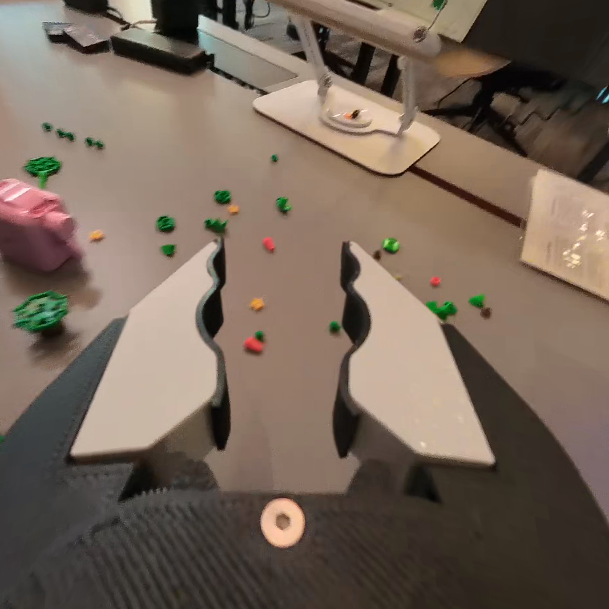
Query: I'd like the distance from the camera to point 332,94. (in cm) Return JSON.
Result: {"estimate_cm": 50.5}
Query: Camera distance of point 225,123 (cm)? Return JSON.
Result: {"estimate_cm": 41.6}
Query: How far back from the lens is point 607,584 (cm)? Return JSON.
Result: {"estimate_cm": 5.3}
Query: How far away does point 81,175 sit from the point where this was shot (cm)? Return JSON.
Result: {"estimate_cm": 31.1}
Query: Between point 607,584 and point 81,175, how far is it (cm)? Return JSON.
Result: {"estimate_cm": 39.1}
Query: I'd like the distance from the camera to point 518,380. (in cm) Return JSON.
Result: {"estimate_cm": 26.8}
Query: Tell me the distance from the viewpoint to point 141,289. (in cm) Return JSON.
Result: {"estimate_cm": 25.2}
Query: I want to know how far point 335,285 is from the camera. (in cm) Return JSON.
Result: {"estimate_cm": 28.9}
